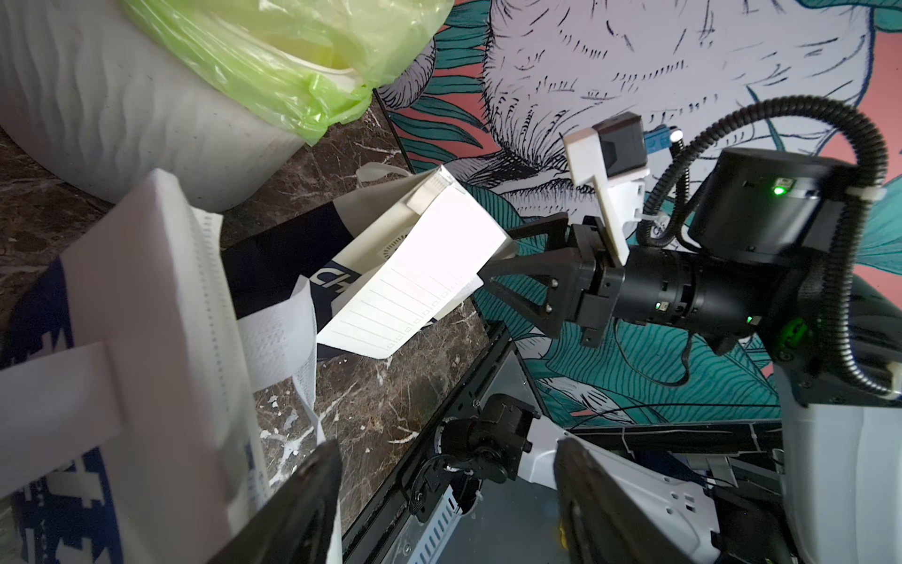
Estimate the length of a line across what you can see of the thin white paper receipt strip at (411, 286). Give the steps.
Real span ≈ 12.9 cm
Edges: (361, 354), (475, 201)
Span in the image = √((475 - 361)² + (354 - 201)²) = 191 px
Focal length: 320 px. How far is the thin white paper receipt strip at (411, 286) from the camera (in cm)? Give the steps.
Distance = focal length × real span / span in the image = 320 × 12.9 / 191 = 21.6 cm
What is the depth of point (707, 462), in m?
0.578
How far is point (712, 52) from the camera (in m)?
0.424
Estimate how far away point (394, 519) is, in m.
0.403
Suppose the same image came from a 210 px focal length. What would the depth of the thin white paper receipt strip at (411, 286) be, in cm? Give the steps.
Distance = focal length × real span / span in the image = 210 × 12.9 / 191 = 14.2 cm
